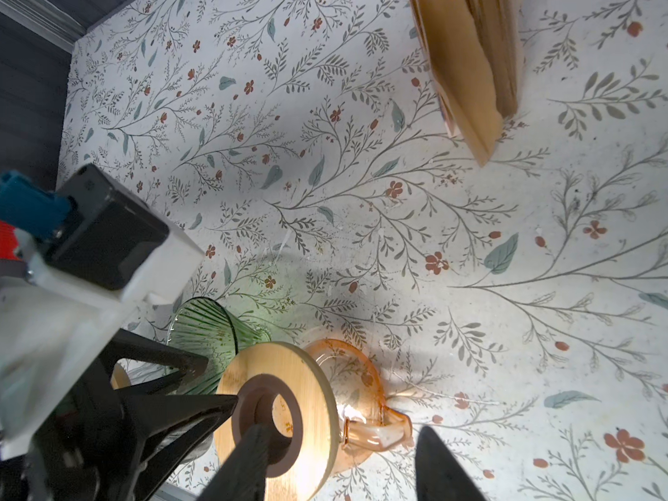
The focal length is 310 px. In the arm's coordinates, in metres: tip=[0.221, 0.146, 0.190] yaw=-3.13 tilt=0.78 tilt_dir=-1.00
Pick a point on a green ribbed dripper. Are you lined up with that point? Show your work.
Green ribbed dripper: pixel (197, 321)
Spot straight below the gripper: (440, 367)
Error right in the picture: about -0.216 m
Error up in the picture: about 0.037 m
Picture right, in the arm's axes = (cos(yaw), sin(yaw)) = (cos(-3.13), sin(-3.13)) = (-1.000, -0.012)
Picture up, in the arm's axes = (-sin(yaw), cos(yaw)) = (0.012, -1.000)
Move = error right * picture right + error up * picture up = -0.216 * (-1.000, -0.012) + 0.037 * (0.012, -1.000) = (0.216, -0.034) m
Target = tip + move = (0.221, 0.146) + (0.216, -0.034) = (0.437, 0.112) m
Distance to move = sqrt(0.216^2 + (-0.034)^2) = 0.219 m
Lined up (within 0.02 m)? 0.219 >= 0.02, so no
